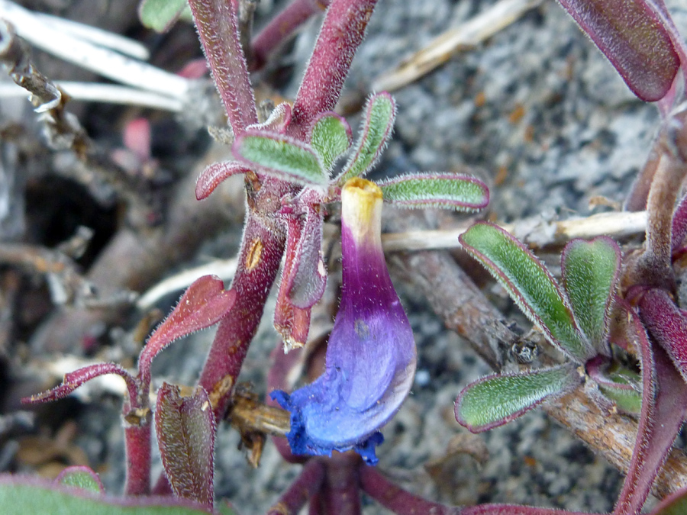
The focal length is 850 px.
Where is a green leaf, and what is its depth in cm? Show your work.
Location: (528, 286)
Opposite edges: (475, 225), (589, 356)
Apparent span = sqrt((589 - 475)**2 + (356 - 225)**2) = 174 px
Physical span ~ 1.2 cm
Depth = focal length * physical span / apparent span = 850 * 1.2 / 174 = 5.9 cm
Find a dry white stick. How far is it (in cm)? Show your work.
Location: (528, 234)
Opposite edges: (382, 243), (645, 223)
Apparent span = sqrt((645 - 382)**2 + (243 - 223)**2) = 264 px
Physical span ~ 2.3 cm
Depth = focal length * physical span / apparent span = 850 * 2.3 / 264 = 7.4 cm
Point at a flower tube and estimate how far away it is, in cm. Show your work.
Location: (356, 345)
Opposite edges: (343, 450), (377, 187)
Apparent span = sqrt((377 - 343)**2 + (450 - 187)**2) = 265 px
Physical span ~ 1.9 cm
Depth = focal length * physical span / apparent span = 850 * 1.9 / 265 = 6.1 cm
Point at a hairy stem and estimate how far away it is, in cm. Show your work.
Location: (243, 311)
Opposite edges: (217, 418), (267, 227)
Apparent span = sqrt((267 - 217)**2 + (418 - 227)**2) = 197 px
Physical span ~ 1.5 cm
Depth = focal length * physical span / apparent span = 850 * 1.5 / 197 = 6.5 cm
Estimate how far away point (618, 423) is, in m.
0.06
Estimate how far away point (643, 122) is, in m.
0.09
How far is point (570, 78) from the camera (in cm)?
9.1
